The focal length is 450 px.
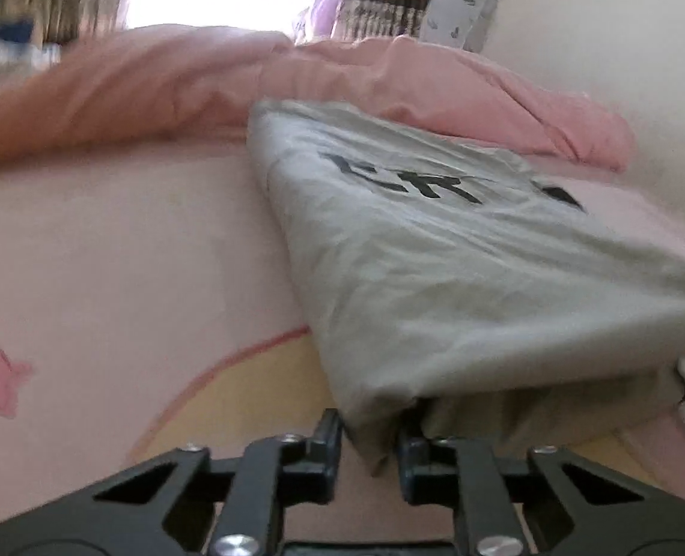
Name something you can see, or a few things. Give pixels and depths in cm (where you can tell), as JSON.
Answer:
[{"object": "pink quilt", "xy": [168, 93], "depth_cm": 51.8}, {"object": "grey garment", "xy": [456, 279]}, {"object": "pink bed sheet", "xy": [60, 291], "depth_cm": 22.4}, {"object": "cream wall", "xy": [661, 39], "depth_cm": 114.7}]

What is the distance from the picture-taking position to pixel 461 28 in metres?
2.106

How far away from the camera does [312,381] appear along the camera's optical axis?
20.3 centimetres

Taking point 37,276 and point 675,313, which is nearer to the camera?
point 675,313

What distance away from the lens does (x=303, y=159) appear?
0.285m

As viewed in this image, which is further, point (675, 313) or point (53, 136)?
point (53, 136)

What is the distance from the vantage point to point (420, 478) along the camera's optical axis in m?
0.091

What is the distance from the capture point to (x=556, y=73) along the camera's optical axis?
5.576 feet

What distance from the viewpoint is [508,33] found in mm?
1958

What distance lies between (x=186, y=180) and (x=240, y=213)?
0.086m

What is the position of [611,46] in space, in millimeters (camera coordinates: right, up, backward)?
(1053, 959, -1379)

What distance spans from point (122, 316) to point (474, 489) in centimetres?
20.2

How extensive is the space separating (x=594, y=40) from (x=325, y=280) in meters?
1.934

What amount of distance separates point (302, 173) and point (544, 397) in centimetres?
18.1

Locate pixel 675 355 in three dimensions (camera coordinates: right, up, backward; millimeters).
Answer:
(165, -36, -175)

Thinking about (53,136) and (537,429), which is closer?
(537,429)

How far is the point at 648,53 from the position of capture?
3.992ft

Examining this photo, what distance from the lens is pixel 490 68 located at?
79.3 centimetres
